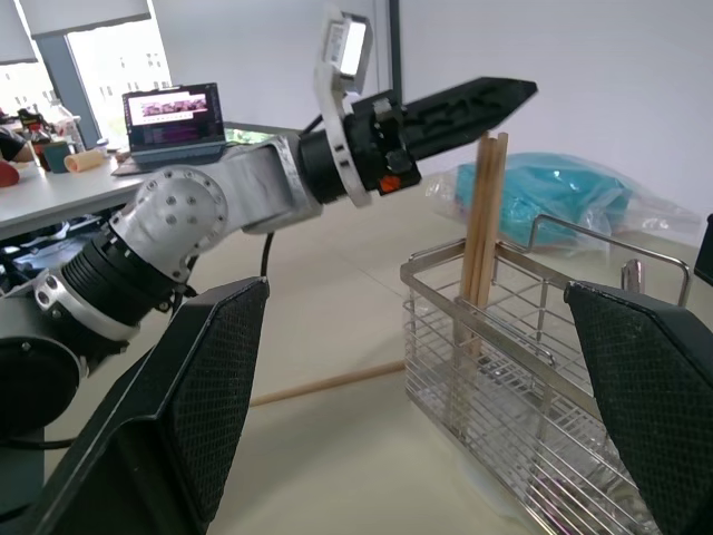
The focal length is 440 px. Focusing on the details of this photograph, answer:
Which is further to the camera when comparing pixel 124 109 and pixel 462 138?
pixel 124 109

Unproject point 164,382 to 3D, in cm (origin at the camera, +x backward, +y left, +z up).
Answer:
(-6.1, 2.6, -1.6)

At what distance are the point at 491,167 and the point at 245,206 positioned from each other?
7.11 inches

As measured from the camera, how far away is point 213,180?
26.4 cm

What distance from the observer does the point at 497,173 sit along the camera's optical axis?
1.077ft

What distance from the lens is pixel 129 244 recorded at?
0.255m

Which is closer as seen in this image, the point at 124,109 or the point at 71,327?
the point at 71,327

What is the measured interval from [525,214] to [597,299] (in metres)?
0.557

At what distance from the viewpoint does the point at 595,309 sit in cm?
8.9

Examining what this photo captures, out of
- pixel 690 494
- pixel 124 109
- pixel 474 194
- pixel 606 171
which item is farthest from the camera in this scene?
pixel 124 109

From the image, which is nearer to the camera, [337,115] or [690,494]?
[690,494]

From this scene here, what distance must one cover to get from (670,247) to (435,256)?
445 mm

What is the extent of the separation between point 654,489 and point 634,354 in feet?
0.070

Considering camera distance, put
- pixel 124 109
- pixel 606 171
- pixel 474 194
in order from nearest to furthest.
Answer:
pixel 474 194
pixel 606 171
pixel 124 109

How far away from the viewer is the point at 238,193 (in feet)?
0.891

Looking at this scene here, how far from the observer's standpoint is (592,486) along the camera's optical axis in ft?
0.774

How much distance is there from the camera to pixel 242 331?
8.4 centimetres

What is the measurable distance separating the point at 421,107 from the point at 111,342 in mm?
233

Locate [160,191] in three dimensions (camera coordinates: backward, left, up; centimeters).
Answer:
(-25.4, 11.1, 4.4)

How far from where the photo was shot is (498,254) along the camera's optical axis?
0.330 meters

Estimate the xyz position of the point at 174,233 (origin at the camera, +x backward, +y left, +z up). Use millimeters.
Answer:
(-258, 105, 20)

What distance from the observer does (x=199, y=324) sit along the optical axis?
0.233 feet

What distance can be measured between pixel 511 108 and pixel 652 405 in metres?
0.209
